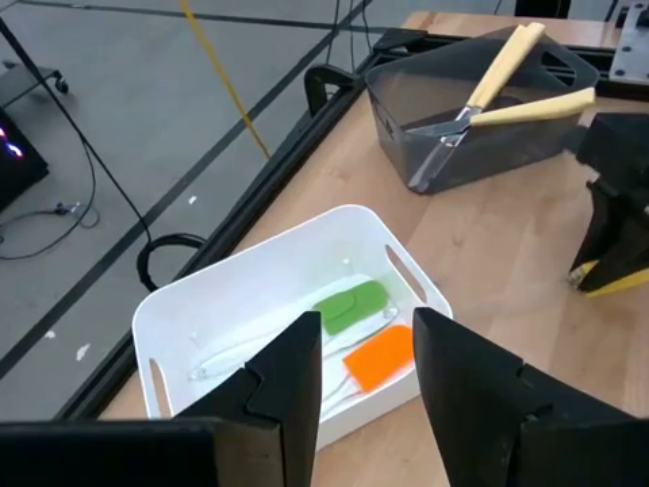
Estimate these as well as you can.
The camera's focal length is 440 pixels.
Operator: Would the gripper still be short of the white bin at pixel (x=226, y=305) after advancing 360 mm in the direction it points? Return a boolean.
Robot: false
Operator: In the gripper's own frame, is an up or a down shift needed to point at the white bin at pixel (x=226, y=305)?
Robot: down
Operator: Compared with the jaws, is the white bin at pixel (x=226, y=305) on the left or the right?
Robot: left
